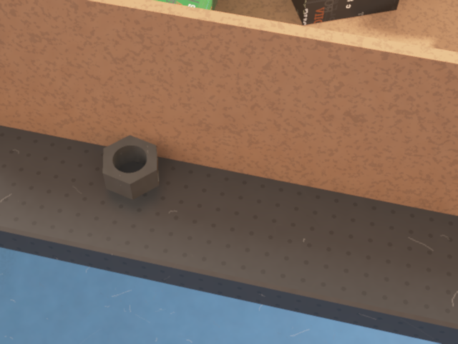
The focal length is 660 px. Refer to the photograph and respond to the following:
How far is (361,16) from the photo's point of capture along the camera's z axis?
1.626ft

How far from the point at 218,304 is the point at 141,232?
0.803 metres

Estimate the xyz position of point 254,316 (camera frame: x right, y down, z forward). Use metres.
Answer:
(0.045, 0.253, 1.154)

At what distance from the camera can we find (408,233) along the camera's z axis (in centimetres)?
39.0

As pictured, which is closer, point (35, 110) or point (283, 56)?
point (283, 56)

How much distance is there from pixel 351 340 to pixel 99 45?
2.965 feet

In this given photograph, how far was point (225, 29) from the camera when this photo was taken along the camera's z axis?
320 mm

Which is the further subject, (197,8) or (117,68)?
(117,68)

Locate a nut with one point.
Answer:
[126,155]

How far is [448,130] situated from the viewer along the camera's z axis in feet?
1.117

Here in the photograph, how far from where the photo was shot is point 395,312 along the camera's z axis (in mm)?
362

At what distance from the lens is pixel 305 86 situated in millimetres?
339

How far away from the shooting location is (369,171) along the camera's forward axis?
0.383 metres

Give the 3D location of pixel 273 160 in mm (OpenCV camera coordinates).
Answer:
(26, -7, 395)

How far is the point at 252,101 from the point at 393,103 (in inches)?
2.93

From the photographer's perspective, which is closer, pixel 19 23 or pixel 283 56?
pixel 283 56

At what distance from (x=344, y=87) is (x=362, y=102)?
0.045ft

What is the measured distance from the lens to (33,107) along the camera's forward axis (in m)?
0.408
